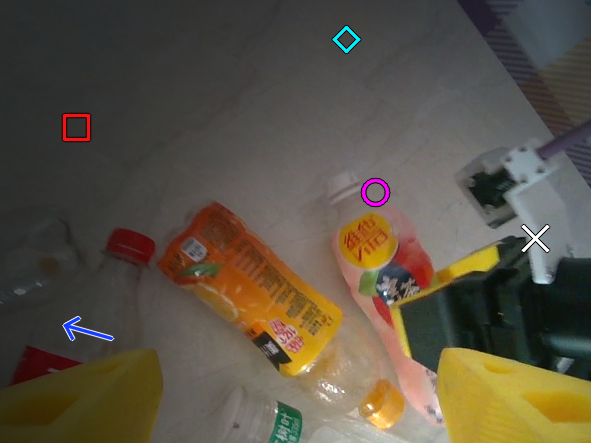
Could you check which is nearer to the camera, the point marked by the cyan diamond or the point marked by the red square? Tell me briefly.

The point marked by the red square is nearer the lens.

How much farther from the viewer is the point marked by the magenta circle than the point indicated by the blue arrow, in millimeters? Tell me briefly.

About 152 mm.

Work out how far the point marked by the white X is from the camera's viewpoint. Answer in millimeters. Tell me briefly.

Close to 207 mm.

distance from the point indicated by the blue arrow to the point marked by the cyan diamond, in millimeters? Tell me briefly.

It comes to 375 mm.

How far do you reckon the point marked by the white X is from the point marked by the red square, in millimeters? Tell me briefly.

It comes to 325 mm.

